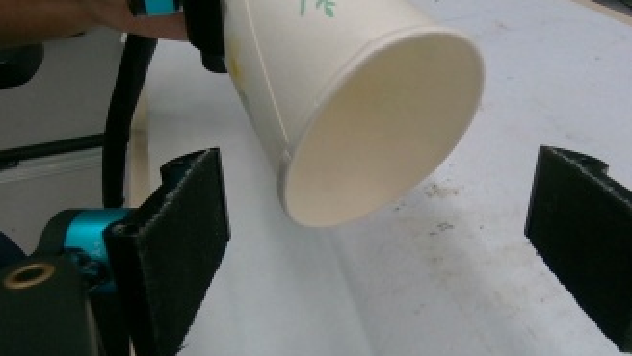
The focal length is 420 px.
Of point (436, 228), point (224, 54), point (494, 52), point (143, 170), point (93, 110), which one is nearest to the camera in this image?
point (224, 54)

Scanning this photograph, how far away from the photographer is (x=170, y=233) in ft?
0.26

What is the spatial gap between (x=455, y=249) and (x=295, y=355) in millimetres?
104

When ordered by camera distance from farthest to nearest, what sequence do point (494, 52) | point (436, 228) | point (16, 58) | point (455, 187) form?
point (494, 52) → point (16, 58) → point (455, 187) → point (436, 228)

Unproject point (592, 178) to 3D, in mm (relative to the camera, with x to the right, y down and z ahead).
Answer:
(57, 0, 82)

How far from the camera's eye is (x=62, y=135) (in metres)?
1.53

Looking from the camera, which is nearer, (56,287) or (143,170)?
(56,287)

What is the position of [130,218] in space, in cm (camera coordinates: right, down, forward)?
(-3.2, 0.7, 7.5)

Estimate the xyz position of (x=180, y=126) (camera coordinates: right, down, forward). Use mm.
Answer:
(-107, -41, 344)

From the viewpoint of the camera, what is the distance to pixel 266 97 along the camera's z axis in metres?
0.11

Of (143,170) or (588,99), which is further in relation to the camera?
(588,99)

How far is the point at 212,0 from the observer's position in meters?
0.13

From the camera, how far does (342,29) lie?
0.312 feet

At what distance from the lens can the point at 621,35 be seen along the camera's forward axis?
42.5 centimetres

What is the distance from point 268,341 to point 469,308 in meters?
0.10

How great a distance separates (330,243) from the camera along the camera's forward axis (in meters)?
0.24

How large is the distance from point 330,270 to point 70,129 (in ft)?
5.29

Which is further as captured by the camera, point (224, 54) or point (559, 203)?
point (224, 54)

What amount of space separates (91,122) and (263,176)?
152.7 centimetres

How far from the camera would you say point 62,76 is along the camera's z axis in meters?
1.89

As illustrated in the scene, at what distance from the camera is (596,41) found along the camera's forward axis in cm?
41.9

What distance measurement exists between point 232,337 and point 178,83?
0.27 meters

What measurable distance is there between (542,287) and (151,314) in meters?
0.20
